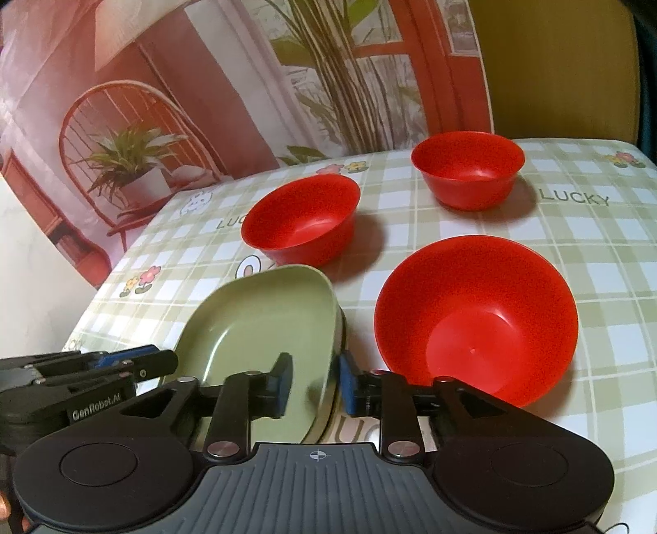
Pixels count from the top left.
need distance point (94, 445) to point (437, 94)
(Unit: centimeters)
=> approximately 51.8 cm
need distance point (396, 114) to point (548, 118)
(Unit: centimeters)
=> approximately 27.3 cm
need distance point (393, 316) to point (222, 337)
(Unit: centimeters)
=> approximately 13.2 cm
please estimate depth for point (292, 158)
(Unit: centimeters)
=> approximately 55.4 cm
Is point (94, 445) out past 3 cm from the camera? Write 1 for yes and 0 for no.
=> 1
